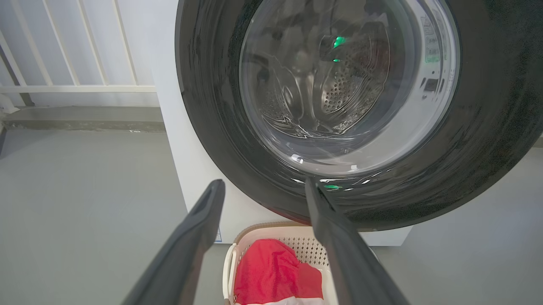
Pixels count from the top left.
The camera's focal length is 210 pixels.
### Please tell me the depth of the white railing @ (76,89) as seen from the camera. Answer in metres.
That's 1.084 m.

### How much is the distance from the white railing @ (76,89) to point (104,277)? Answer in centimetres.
It's about 107.9 cm.

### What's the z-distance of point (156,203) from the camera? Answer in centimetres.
The camera is 65.9 cm from point (156,203).

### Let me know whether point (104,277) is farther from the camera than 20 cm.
yes

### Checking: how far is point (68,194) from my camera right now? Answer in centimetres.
The depth is 66.7 cm.

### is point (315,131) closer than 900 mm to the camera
yes

